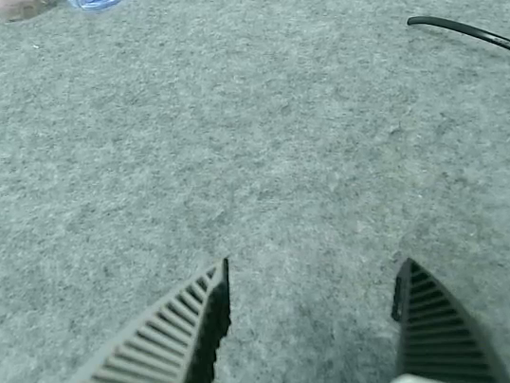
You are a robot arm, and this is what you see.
### Find the distance between the spot at [438, 322] and the spot at [206, 98]. (in inches) Reply in plain English.
The distance of the spot at [438, 322] from the spot at [206, 98] is about 8.8 inches.

### Looking at this photo, what's the depth of the spot at [509, 83] in inches? Reply in plain English.
From where the picture was taken, the spot at [509, 83] is about 10.2 inches away.

### Which would the camera see as farther away: the spot at [302, 317] or the spot at [353, 2]? Reply in plain English.
For the spot at [302, 317] versus the spot at [353, 2], the deeper object is the spot at [353, 2].

### Find the distance between the spot at [51, 7] and the camera. (in inches) Reply in plain English.
The depth of the spot at [51, 7] is 15.4 inches.

